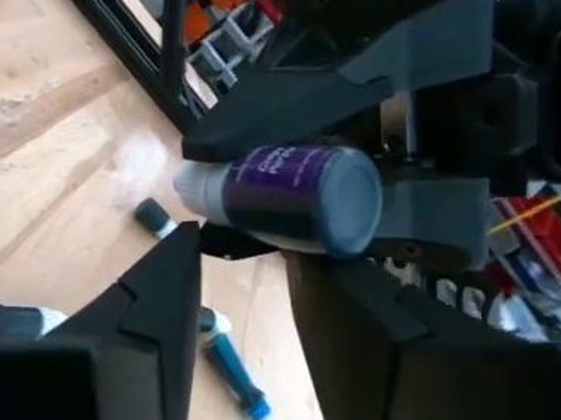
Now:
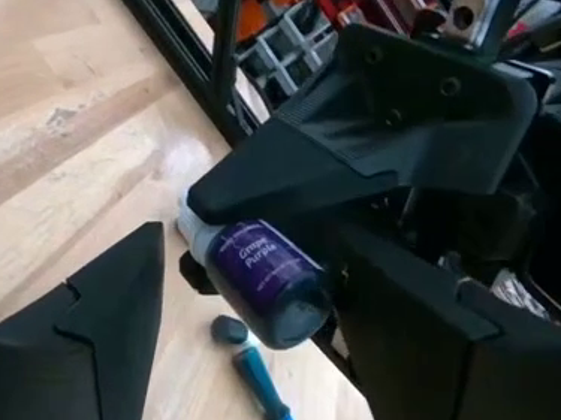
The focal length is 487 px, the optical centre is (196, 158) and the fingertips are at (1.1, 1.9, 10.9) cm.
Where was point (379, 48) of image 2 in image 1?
out of view
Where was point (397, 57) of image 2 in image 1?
out of view
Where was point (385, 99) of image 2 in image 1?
[345, 33]
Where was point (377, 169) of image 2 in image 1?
[368, 77]
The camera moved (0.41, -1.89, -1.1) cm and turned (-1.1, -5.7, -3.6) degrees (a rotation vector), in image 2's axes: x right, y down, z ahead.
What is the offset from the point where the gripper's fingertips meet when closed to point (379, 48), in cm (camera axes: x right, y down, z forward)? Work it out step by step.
Same point in image 1: out of view, so can't triangulate
Estimated depth ≈ 13.8 cm
Right of the camera = (x − centre x) × depth ÷ focal length = (379 − 196) × 13.8 ÷ 487 = 5.2 cm
Down from the camera = (y − centre y) × depth ÷ focal length = (48 − 158) × 13.8 ÷ 487 = -3.1 cm
From the fingertips = (right, down, depth) − fingertips = (5.2, -3.1, 13.8) − (1.1, 1.9, 10.9) = (4.1, -5.0, 2.9) cm
Would closing now pinch that exact spot? no
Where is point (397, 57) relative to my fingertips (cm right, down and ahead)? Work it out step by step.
Same point in image 1: out of view, so can't triangulate
Estimated depth ≈ 13.3 cm
Right of the camera = (x − centre x) × depth ÷ focal length = (397 − 196) × 13.3 ÷ 487 = 5.5 cm
Down from the camera = (y − centre y) × depth ÷ focal length = (57 − 158) × 13.3 ÷ 487 = -2.8 cm
From the fingertips = (right, down, depth) − fingertips = (5.5, -2.8, 13.3) − (1.1, 1.9, 10.9) = (4.4, -4.7, 2.4) cm
Would closing now pinch that exact spot? no
